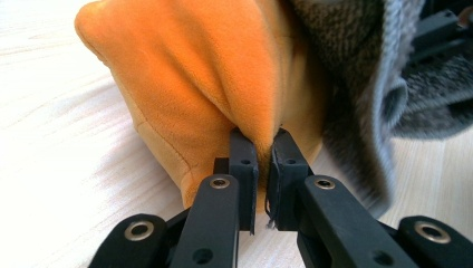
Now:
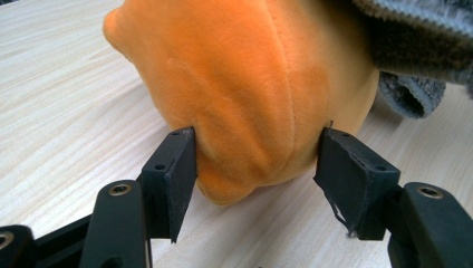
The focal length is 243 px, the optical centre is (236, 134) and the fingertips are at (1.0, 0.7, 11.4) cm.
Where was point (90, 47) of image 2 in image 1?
[31, 24]
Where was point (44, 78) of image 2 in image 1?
out of view
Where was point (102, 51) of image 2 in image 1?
[47, 33]
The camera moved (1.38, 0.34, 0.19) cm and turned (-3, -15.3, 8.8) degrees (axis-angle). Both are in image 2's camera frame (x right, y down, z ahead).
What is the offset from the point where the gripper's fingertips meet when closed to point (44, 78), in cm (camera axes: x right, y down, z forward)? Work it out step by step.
Match in image 1: out of view, so can't triangulate
Depth by eye ≈ 20.0 cm
Right of the camera ≈ -16.0 cm
Down from the camera ≈ -4.6 cm
Offset = (right, down, depth) - fingertips = (-16.0, -4.6, 20.0) - (1.0, 0.7, 11.4) = (-17.0, -5.3, 8.6) cm
Between the fingers? no
